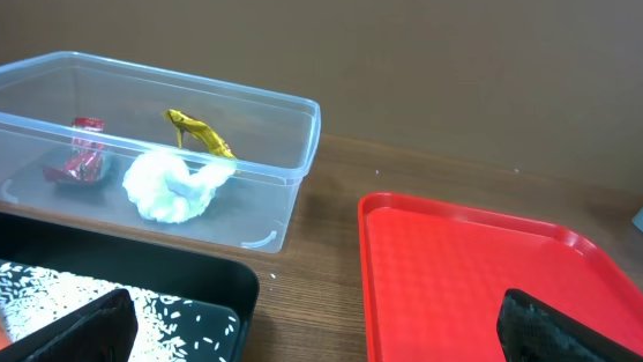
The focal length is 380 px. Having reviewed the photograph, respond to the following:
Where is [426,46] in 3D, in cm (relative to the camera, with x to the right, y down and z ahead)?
(15.7, -20.0, 55.5)

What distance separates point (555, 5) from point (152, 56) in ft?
1.961

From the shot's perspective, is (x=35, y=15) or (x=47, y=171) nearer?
(x=47, y=171)

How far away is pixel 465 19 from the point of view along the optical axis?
1.747ft

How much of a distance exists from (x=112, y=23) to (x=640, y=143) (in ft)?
2.847

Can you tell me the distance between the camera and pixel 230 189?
1.008 feet

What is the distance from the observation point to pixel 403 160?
1.945 feet

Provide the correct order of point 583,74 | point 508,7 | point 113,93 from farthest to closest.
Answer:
point 583,74 → point 508,7 → point 113,93

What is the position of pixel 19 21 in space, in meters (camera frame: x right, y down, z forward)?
(-0.460, -0.243, 0.559)

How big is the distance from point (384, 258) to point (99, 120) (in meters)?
0.365

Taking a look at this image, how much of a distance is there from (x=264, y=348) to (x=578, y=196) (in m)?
0.584

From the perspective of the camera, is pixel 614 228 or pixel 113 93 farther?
pixel 614 228

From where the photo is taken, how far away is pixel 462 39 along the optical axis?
548mm

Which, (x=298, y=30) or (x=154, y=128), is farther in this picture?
(x=298, y=30)

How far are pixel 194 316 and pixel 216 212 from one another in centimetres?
8.8

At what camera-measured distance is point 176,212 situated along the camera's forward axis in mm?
339

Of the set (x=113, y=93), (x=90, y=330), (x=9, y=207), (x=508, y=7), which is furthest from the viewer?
(x=508, y=7)

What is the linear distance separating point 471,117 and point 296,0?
32.9 centimetres

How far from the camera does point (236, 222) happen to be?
0.332 meters

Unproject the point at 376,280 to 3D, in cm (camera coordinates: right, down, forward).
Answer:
(5.2, 9.3, 35.4)

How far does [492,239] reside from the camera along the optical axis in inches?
17.65

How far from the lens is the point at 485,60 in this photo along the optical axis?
1.843 ft

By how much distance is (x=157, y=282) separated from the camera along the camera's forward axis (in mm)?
290
